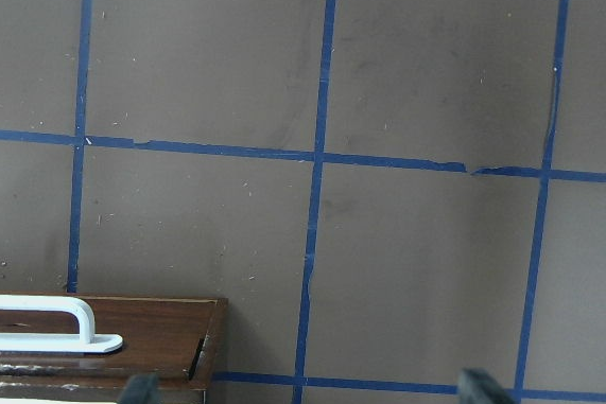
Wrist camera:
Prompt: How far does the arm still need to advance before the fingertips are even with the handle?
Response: About 21.4 centimeters

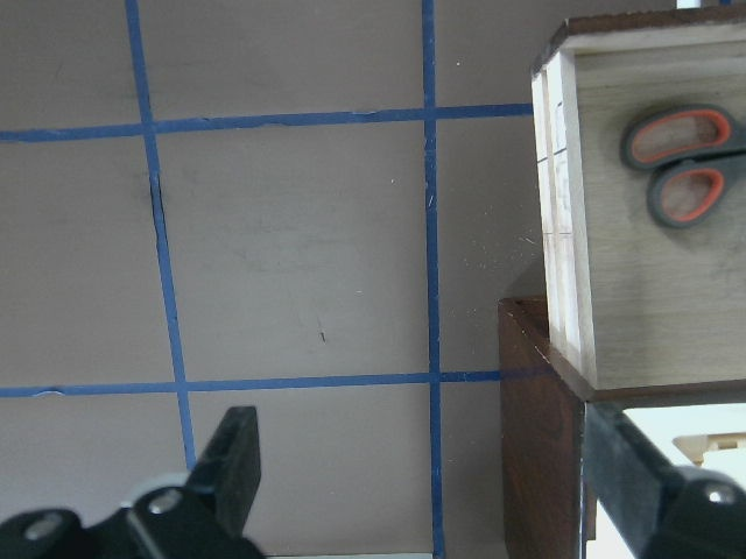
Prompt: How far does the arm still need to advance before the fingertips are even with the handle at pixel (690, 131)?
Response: About 22.4 centimeters

